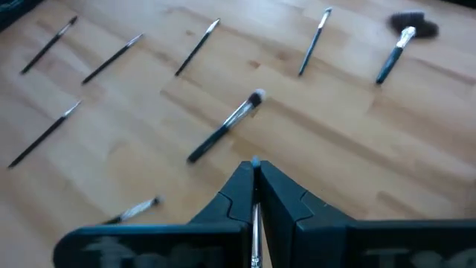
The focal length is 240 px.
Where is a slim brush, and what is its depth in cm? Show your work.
Location: (255, 100)
Edge pixels: (191, 162), (264, 90)
Apparent size = sqrt((264 - 191)**2 + (162 - 90)**2) = 103 px
Actual size ~ 15.2 cm
Depth = focal length * actual size / apparent size = 240 * 15.2 / 103 = 35.4 cm
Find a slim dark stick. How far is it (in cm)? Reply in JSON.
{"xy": [73, 19], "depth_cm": 49.3}
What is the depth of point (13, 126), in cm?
39.5
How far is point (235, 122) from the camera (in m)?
0.352
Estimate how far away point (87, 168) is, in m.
0.347
